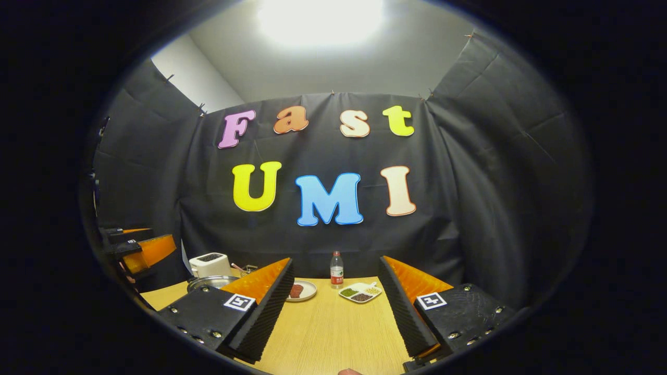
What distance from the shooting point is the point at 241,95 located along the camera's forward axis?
83.36 inches

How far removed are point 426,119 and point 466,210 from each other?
712 millimetres

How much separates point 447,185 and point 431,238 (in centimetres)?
33.9

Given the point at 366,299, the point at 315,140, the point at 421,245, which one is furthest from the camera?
the point at 315,140

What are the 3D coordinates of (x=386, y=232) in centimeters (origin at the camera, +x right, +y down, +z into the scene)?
(26.3, 23.7, 79.9)

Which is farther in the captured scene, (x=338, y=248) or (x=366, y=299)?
(x=338, y=248)

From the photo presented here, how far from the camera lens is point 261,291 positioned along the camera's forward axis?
8.0 cm

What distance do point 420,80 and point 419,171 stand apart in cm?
190.2

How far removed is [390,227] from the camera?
80.2cm

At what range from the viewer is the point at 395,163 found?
34.40 inches

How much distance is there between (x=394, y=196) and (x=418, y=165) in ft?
0.838

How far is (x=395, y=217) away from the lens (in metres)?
0.808

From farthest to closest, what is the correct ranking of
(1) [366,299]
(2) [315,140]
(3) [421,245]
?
(2) [315,140] → (3) [421,245] → (1) [366,299]

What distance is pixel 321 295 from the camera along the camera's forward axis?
606mm

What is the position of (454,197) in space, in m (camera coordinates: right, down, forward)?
(0.639, 0.034, 0.729)

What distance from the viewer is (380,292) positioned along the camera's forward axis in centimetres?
57.6

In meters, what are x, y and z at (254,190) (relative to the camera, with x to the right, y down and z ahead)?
(-0.458, -0.004, 0.878)

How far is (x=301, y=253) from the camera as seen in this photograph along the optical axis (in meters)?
0.820

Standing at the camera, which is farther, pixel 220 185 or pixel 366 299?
pixel 220 185

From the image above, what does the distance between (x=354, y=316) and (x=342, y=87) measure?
278.8cm

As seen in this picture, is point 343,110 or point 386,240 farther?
point 343,110

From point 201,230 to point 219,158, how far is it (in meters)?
0.546

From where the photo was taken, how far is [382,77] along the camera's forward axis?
1720mm
